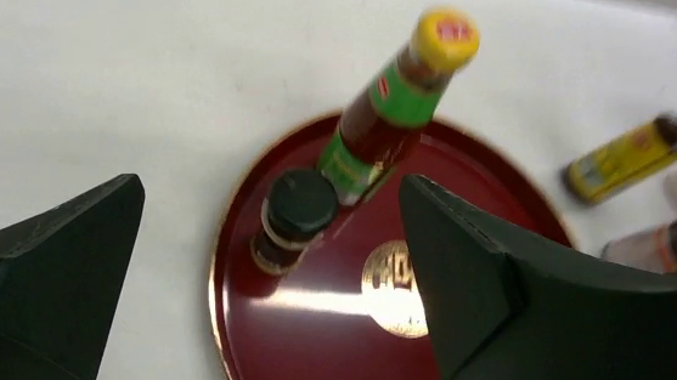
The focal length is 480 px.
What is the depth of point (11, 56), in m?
0.400
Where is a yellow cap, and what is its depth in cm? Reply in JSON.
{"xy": [445, 38], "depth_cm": 23.4}
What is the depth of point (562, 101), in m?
0.501
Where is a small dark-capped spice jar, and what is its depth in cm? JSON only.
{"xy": [299, 205], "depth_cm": 26.7}
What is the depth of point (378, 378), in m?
0.330
